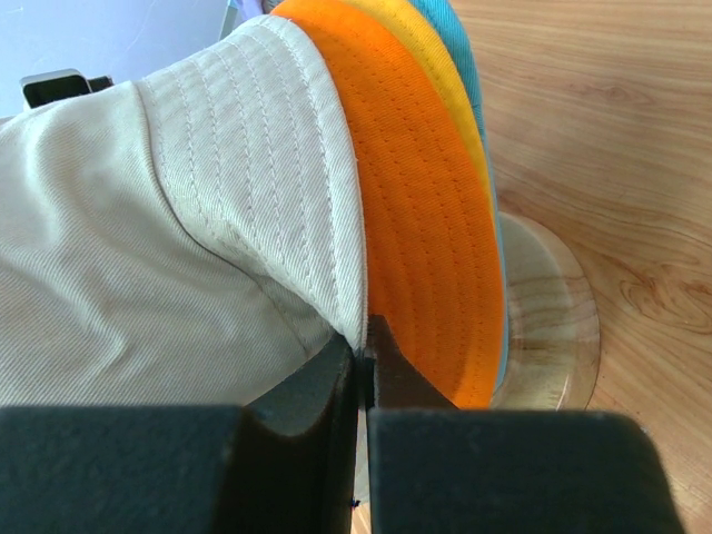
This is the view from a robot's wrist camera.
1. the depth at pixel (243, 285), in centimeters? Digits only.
13.9
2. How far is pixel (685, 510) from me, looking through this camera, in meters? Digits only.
0.194
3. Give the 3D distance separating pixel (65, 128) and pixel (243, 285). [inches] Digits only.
2.6
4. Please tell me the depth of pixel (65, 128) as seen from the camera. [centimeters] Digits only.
13.9
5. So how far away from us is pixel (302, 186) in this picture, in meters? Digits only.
0.126
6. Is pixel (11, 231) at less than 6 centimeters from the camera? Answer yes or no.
No
